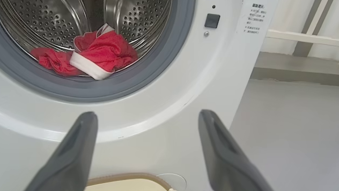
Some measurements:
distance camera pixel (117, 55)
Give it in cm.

51.4 cm

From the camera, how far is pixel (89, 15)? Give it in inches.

28.2 in

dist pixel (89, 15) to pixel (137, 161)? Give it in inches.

17.1 in

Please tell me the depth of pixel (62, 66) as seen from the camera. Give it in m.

0.473 m

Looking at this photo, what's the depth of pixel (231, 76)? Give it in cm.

47.8 cm

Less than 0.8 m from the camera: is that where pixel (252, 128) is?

no

